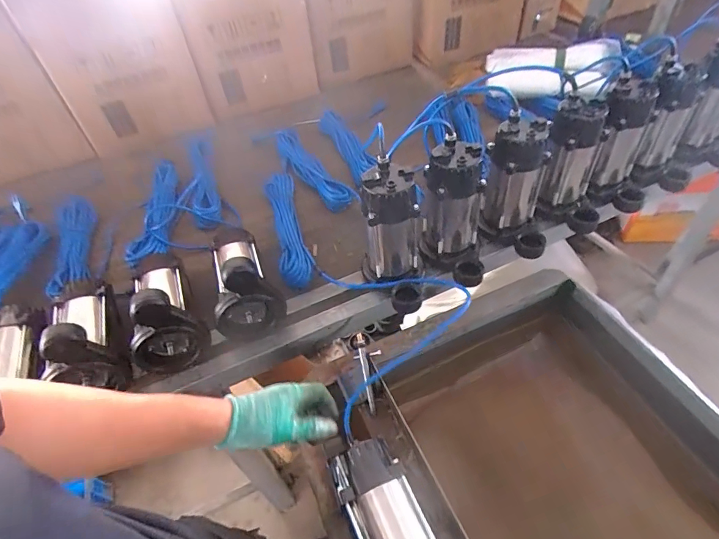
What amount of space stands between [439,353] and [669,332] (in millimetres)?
1207

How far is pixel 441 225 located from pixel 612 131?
1.213 feet

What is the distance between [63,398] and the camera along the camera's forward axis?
0.39m

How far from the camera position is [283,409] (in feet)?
1.57

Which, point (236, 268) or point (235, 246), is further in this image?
point (235, 246)

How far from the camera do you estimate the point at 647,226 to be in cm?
166.8

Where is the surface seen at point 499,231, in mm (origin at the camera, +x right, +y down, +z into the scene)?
(283, -77, 831)

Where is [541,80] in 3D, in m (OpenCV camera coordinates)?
(0.484, -0.504, 1.093)

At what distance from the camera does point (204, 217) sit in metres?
0.93

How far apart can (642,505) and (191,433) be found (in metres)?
0.69

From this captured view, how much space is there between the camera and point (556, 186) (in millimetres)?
816

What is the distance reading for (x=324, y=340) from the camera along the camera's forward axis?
2.528 feet

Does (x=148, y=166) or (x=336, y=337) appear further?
(x=148, y=166)

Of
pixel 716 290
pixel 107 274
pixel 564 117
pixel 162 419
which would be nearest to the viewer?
pixel 162 419

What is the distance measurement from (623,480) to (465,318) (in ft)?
1.17

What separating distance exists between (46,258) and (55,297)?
0.575 feet

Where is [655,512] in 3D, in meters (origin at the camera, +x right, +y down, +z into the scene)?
(0.460, 0.378, 0.639)

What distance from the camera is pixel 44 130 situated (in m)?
1.10

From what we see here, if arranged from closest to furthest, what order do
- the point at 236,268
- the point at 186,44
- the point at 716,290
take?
the point at 236,268
the point at 186,44
the point at 716,290

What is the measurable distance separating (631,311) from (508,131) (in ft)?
3.73

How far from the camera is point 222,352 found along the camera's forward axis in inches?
28.92

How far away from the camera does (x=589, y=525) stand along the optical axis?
0.66m
